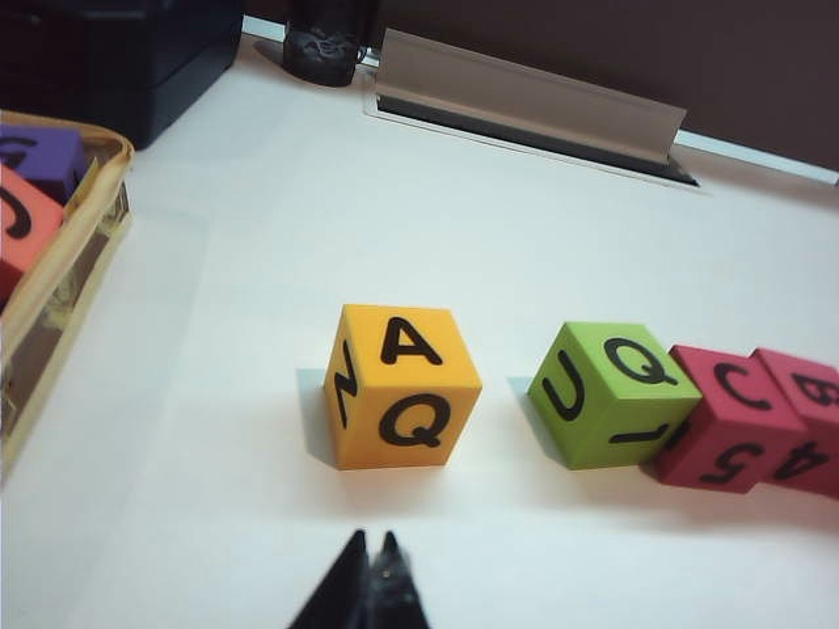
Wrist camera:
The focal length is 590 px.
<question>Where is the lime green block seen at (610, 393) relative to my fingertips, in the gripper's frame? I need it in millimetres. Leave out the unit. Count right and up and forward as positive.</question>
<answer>(86, -76, 147)</answer>
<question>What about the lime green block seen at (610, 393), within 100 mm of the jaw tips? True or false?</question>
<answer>false</answer>
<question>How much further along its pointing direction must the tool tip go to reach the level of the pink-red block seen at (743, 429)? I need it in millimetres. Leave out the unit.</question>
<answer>150</answer>
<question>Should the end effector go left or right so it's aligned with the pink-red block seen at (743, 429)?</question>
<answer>right</answer>
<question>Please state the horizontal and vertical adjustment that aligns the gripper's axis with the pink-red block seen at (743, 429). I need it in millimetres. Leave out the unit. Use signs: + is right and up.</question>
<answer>(150, -98)</answer>
